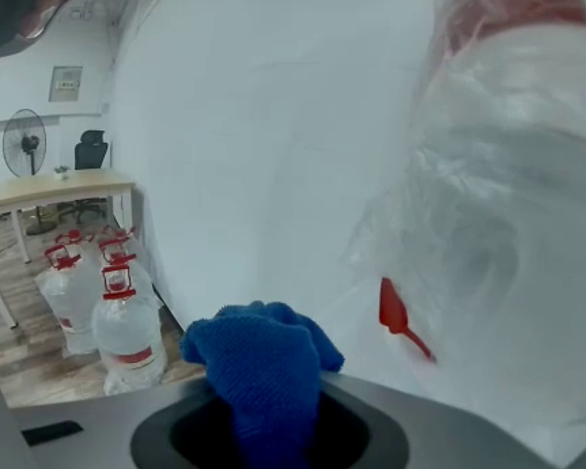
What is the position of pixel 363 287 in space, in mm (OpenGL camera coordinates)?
(106, -76, -294)

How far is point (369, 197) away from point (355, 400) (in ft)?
0.857

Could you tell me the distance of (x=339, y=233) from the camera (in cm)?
31.5

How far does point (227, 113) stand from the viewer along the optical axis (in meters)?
0.493

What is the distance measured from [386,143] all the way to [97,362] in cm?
130.0

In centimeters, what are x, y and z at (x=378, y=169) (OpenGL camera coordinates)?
(11.5, 8.9, -27.1)

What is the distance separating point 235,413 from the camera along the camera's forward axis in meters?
0.055

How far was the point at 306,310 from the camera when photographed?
36.7cm

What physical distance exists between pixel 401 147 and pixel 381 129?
0.037 metres

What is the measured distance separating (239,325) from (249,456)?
52 mm

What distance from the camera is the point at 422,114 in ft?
0.751

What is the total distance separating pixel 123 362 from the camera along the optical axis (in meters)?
0.530

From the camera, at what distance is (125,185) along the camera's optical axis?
947 mm

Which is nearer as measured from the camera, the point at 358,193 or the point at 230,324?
the point at 230,324

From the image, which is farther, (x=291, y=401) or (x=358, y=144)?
(x=358, y=144)

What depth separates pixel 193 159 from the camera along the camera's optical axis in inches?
24.16

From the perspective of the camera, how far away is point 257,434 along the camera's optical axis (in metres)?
0.051

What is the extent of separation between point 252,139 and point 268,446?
0.498m

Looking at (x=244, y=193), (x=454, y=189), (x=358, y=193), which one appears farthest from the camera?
(x=244, y=193)

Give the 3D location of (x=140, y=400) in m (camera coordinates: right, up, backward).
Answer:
(-0.057, -0.061, -0.050)

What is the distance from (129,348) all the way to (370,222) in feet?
2.797

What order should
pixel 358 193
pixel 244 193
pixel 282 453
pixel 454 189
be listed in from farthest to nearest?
1. pixel 244 193
2. pixel 358 193
3. pixel 454 189
4. pixel 282 453

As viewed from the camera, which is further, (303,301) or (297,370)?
(303,301)
